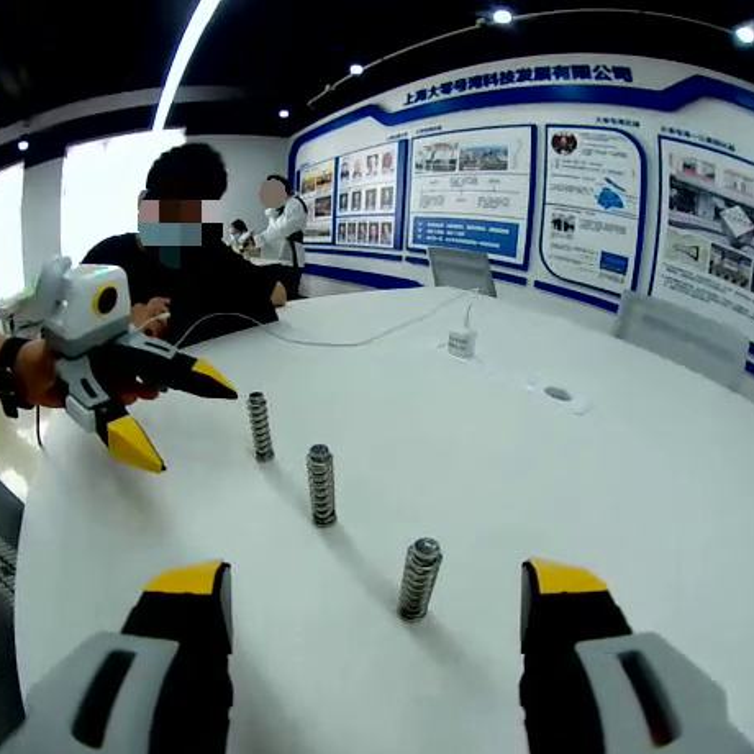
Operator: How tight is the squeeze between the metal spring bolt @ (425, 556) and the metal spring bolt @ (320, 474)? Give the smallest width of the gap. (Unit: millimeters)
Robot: 75
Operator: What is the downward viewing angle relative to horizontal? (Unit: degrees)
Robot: 23
